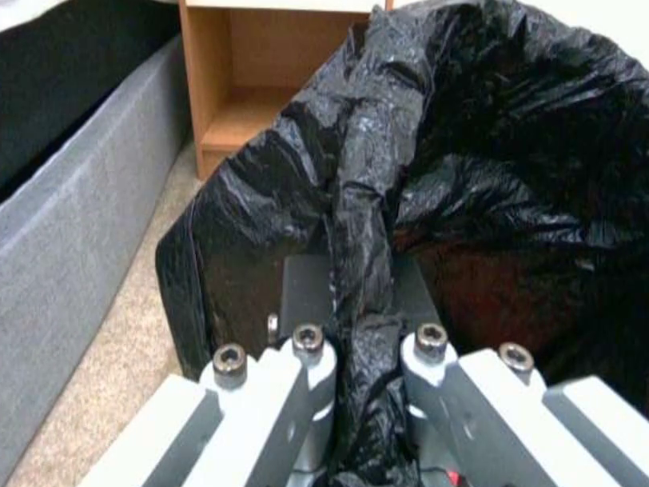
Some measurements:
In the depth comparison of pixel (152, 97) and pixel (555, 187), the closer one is pixel (555, 187).
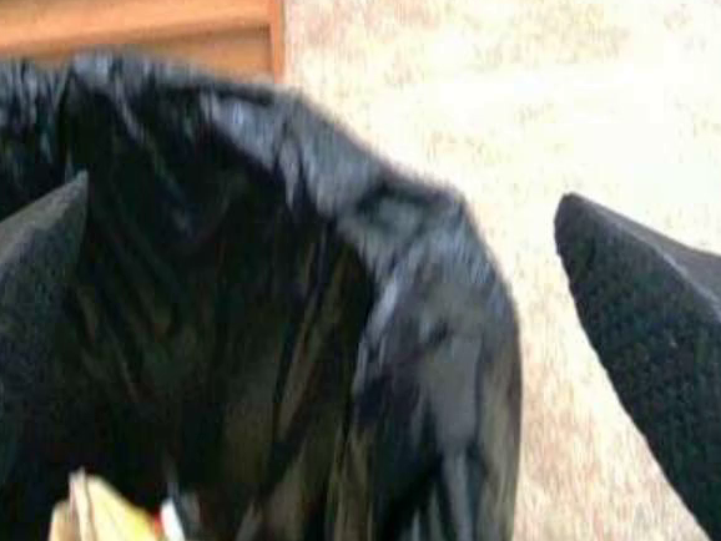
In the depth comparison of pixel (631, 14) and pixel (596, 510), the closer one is pixel (596, 510).
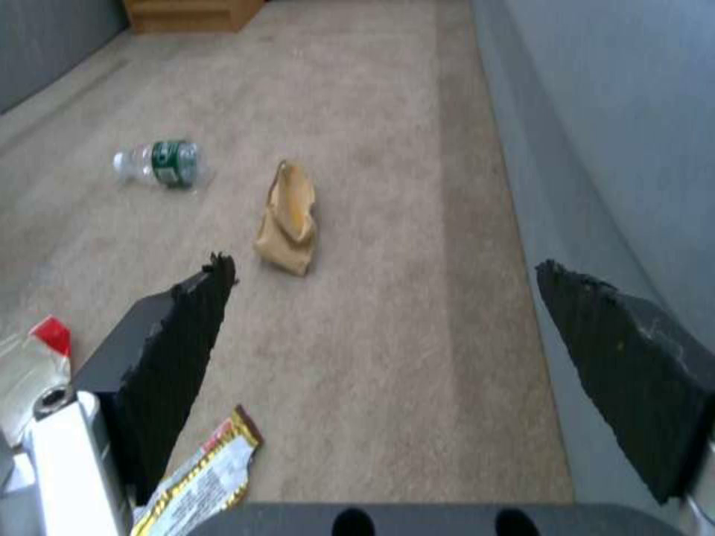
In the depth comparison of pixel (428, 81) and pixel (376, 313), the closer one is pixel (376, 313).
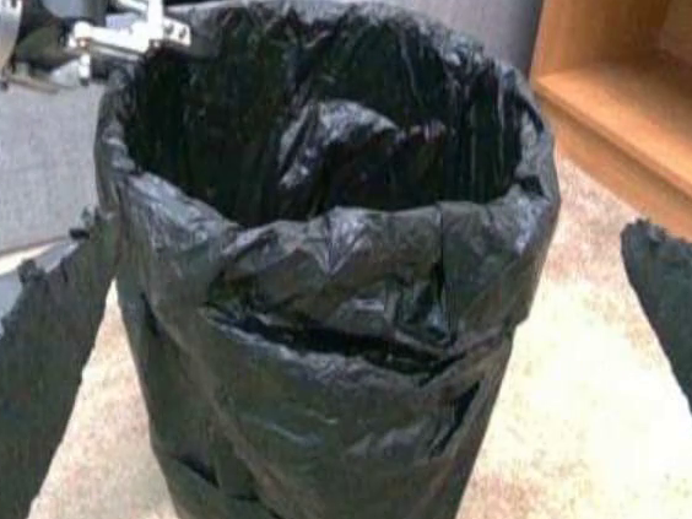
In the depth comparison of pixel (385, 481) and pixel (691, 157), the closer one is pixel (385, 481).
